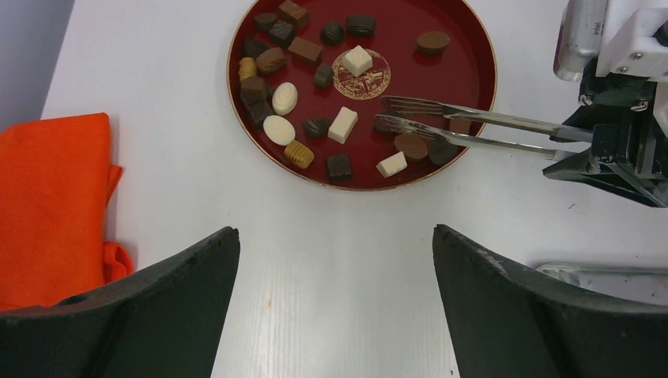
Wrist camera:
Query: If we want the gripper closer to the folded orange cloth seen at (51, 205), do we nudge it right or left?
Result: Left
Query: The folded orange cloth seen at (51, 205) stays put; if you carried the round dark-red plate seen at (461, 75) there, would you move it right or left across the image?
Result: Left
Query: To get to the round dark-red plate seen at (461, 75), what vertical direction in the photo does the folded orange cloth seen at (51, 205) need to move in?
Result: Up
